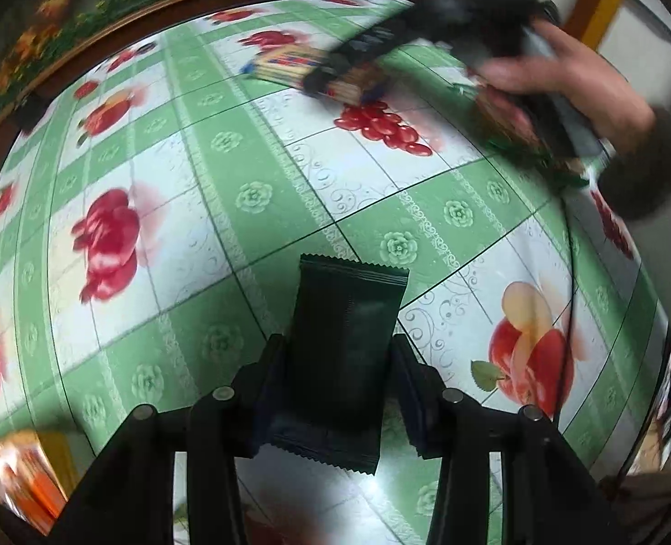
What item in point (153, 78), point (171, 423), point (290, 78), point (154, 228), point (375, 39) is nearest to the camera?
point (171, 423)

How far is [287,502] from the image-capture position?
3.83 inches

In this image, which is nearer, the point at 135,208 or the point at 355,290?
the point at 355,290

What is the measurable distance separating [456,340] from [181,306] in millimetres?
143

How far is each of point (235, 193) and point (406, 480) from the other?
181 millimetres

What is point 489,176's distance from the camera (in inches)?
7.10

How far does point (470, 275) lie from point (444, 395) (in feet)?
0.304

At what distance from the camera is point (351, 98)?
0.183m

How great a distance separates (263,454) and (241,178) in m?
0.152

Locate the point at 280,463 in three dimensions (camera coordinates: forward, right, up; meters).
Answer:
(0.105, -0.025, -0.087)

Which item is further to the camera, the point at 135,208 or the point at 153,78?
the point at 153,78

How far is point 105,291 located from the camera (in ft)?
0.412

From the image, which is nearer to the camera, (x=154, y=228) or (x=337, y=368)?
(x=337, y=368)

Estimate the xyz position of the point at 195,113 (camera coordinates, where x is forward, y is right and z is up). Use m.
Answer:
(0.183, -0.116, 0.131)

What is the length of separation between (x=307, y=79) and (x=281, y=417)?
0.219 meters

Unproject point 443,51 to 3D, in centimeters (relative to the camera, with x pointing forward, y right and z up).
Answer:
(27.4, 14.7, 30.3)

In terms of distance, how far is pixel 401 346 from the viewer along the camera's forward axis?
10.8 cm

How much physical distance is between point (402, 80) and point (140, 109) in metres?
0.257

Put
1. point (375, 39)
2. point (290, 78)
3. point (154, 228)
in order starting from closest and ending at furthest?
point (375, 39), point (154, 228), point (290, 78)

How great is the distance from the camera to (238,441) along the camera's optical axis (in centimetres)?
6.2

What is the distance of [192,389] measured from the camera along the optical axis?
114 mm

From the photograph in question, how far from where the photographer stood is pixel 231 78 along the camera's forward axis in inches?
8.06

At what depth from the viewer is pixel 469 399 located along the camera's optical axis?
7.2cm
